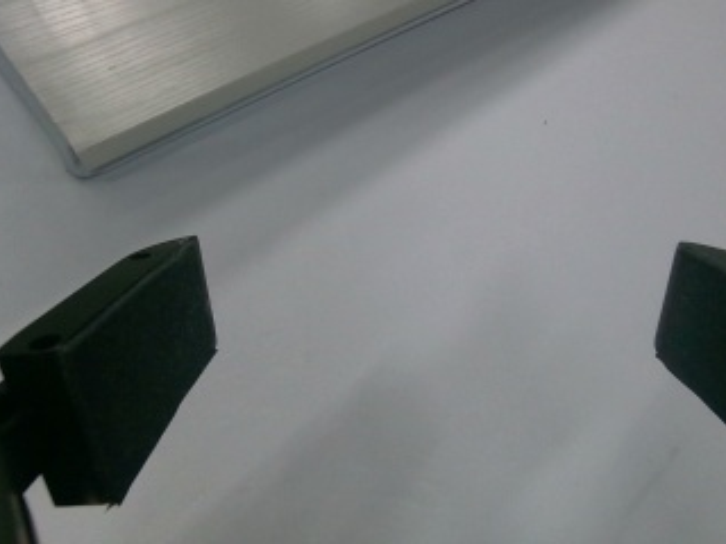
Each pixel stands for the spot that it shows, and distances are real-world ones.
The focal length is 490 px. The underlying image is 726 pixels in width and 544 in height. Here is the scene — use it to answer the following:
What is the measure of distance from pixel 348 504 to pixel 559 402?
0.223ft

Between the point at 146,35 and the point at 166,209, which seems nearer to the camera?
the point at 166,209

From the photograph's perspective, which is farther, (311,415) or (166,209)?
(166,209)

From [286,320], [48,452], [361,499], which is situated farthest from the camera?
[286,320]

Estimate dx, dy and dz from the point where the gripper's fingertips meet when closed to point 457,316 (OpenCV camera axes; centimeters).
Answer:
(1.3, 1.3, 5.1)

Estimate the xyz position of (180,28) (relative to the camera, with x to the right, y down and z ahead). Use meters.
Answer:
(-0.082, -0.111, 0.230)

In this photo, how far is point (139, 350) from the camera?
3.01 inches

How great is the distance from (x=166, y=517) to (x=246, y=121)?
15.4 cm

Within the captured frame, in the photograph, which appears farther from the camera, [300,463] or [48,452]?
[300,463]

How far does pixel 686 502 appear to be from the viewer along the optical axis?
127 mm

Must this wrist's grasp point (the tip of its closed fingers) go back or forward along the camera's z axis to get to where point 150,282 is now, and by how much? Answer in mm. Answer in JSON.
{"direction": "back", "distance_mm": 30}

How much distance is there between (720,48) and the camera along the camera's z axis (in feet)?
0.793

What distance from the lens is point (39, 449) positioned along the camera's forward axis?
0.066 m

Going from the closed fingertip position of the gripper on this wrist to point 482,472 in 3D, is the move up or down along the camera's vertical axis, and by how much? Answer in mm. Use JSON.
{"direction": "down", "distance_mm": 54}

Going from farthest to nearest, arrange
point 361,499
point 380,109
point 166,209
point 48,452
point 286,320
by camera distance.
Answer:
point 380,109, point 166,209, point 286,320, point 361,499, point 48,452

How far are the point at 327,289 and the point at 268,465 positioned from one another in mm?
59

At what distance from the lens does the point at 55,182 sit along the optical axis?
199 millimetres

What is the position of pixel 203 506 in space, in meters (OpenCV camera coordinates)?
(-0.042, 0.062, 0.133)

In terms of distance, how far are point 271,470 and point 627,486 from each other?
99 millimetres

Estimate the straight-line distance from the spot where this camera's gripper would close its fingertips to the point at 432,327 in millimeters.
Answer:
52

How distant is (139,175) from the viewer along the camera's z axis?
0.200 m

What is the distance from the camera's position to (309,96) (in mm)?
224

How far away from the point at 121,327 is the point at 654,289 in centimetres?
16.4

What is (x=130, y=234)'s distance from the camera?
0.605 ft

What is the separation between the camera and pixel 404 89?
0.743 feet

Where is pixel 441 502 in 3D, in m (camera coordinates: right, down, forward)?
(0.021, 0.062, 0.131)

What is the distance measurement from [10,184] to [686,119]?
11.22 inches
